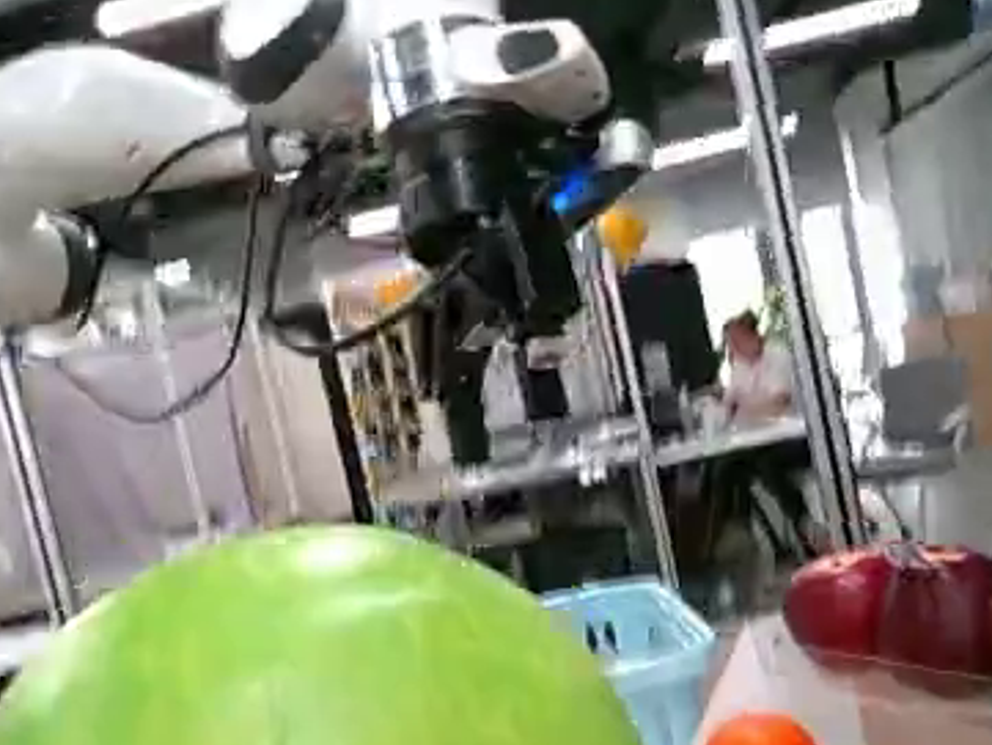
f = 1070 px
Please say whether the apple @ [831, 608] is too wide for gripper fingers that open to 1.1 inches.
1: No
2: Yes
2
For a robot that picked up the blue basket @ [636, 630], which way would it carry it to reach the apple, left or right in the frame?
1: left
2: right
2
What depth direction, closer to the camera or farther from it, takes the blue basket @ [636, 630] to the apple?
1: farther
2: closer
2
